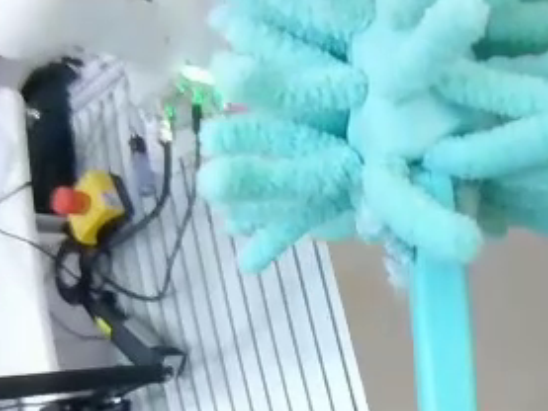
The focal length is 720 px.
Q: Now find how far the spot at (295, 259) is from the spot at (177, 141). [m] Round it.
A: 0.24
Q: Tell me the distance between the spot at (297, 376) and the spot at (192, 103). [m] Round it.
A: 0.36
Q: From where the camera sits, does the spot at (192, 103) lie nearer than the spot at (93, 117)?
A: yes
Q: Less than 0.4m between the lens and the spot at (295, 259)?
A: no
